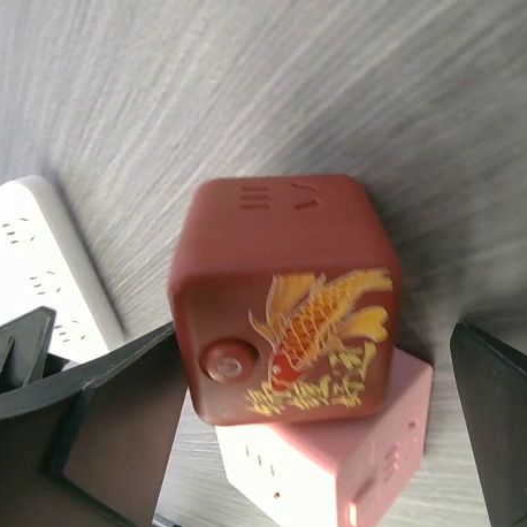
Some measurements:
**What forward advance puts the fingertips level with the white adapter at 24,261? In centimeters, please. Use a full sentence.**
Counting only the direction the gripper points, the white adapter at 24,261 is ahead of the jaw tips by 13.3 centimeters.

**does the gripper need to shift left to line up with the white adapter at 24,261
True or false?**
True

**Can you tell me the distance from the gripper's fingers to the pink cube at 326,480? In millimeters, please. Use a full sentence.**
The gap from the gripper tips to the pink cube at 326,480 is around 46 millimeters.

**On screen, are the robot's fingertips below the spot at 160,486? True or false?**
False.

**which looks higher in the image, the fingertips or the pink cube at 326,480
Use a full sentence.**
In the image, the fingertips appear higher than the pink cube at 326,480.

